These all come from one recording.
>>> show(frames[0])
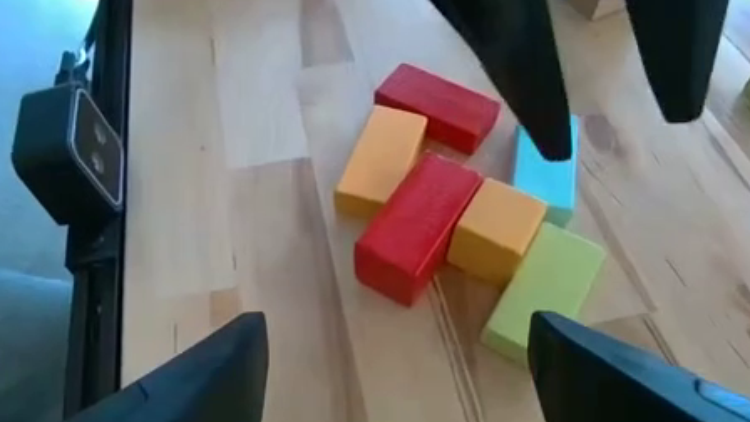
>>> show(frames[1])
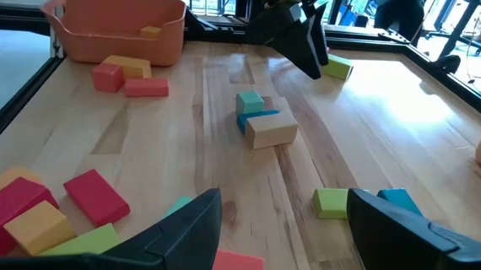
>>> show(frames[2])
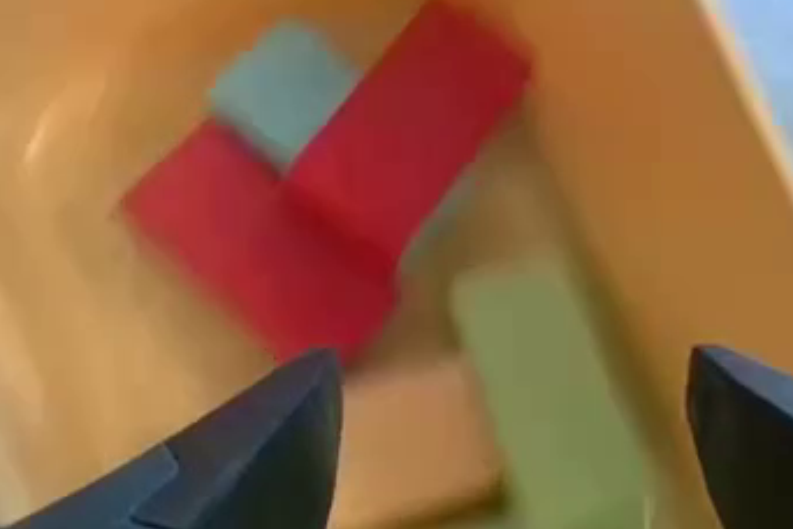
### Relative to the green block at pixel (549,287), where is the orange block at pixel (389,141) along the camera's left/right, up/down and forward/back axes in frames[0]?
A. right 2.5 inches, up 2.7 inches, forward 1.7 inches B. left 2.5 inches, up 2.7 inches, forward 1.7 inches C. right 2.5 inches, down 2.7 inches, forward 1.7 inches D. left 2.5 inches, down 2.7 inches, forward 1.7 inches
B

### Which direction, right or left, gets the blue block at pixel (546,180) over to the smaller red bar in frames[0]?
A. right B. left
B

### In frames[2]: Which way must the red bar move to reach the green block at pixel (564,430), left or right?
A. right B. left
A

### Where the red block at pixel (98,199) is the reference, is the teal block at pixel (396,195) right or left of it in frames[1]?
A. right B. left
A

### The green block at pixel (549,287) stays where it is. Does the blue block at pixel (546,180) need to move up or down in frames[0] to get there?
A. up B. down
B

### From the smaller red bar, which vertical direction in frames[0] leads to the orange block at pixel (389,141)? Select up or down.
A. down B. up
B

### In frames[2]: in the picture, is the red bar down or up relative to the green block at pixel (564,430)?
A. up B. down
A

